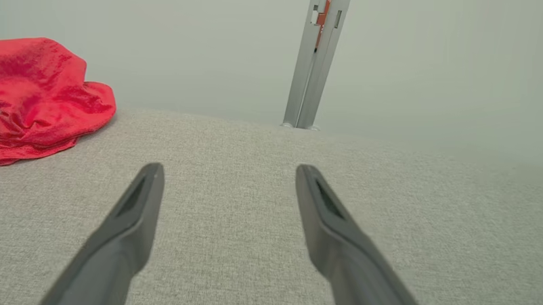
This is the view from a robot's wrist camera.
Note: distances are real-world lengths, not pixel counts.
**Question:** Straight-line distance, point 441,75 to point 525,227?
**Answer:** about 496 mm

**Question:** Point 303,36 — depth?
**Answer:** about 711 mm

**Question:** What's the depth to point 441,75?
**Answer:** about 772 mm

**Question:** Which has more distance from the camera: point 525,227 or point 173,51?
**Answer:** point 173,51

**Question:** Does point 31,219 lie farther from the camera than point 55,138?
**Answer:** no

